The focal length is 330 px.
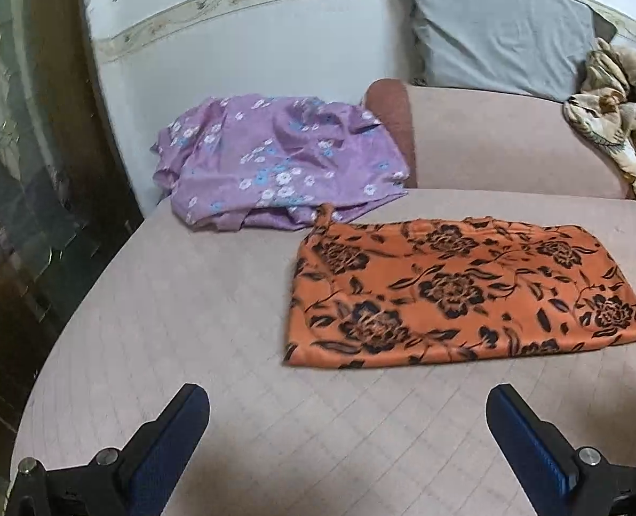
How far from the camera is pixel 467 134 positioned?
646 millimetres

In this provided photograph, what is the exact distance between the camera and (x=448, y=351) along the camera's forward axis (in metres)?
0.30

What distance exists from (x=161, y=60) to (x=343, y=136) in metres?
0.76

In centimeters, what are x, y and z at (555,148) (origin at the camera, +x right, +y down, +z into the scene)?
(56.0, -28.5, 60.6)

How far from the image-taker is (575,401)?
24.0 centimetres

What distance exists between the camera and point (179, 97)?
95.4 cm

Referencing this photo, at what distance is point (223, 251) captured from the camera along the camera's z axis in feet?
1.81

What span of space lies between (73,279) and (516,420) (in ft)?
3.58

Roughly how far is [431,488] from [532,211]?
586 millimetres

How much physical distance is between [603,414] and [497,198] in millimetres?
526

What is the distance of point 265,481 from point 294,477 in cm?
2.7

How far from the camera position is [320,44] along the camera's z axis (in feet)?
2.68

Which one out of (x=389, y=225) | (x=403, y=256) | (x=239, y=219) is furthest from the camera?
(x=239, y=219)

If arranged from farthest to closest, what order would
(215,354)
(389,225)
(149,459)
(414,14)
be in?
(414,14), (389,225), (215,354), (149,459)

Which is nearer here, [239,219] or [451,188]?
[239,219]

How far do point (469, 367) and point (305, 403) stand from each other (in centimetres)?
17.5

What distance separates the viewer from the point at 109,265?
23.47 inches

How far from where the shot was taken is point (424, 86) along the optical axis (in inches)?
29.60

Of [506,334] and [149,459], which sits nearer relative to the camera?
[149,459]

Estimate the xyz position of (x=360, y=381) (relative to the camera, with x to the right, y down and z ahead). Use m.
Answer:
(0.042, 0.125, 0.312)

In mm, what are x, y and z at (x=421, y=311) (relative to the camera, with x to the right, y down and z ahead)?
(114, 58, 344)

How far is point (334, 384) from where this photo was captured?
0.31 metres
